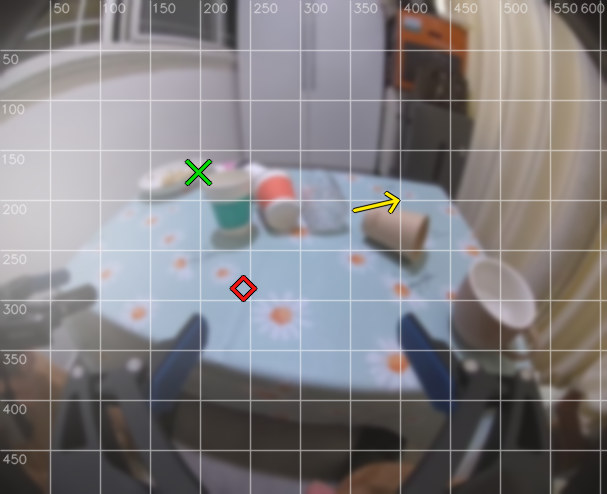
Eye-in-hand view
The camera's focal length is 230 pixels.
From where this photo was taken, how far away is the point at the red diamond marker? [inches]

11.0 inches.

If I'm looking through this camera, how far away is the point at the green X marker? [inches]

20.7 inches.

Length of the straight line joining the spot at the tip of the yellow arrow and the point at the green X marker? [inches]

18.8 inches.

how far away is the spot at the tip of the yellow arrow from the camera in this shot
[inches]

18.2 inches.

